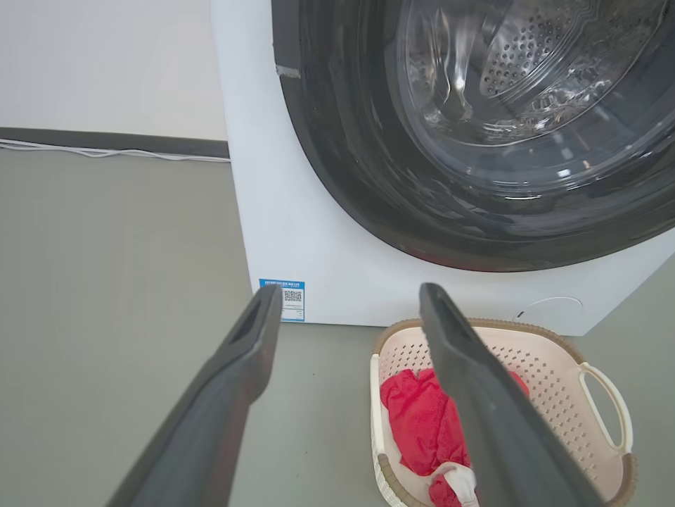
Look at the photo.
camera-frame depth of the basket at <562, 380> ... 450 mm
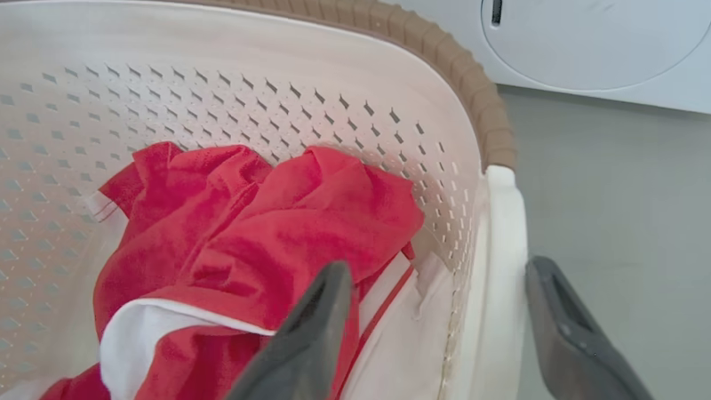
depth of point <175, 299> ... 183 mm
